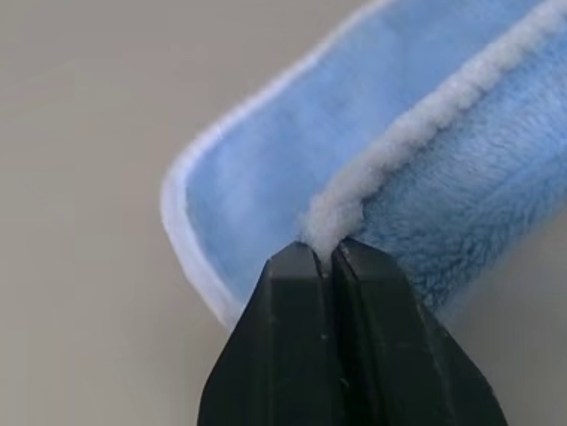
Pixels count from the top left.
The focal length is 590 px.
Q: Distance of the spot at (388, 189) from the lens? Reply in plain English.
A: From the lens, the spot at (388, 189) is about 106 mm away.
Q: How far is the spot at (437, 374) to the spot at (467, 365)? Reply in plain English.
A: From the spot at (437, 374) to the spot at (467, 365) it is 6 mm.
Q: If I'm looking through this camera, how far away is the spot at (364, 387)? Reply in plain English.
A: The spot at (364, 387) sits 65 mm from the camera.
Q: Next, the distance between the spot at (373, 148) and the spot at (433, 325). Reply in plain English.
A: The spot at (433, 325) lies at a distance from the spot at (373, 148) of about 43 mm.
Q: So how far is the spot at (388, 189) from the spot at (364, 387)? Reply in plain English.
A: distance from the spot at (388, 189) to the spot at (364, 387) is roughly 48 mm
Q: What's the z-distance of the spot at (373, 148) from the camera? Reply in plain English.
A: Along the camera's viewing axis, the spot at (373, 148) is 107 mm out.
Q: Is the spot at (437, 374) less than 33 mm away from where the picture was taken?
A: Nope.
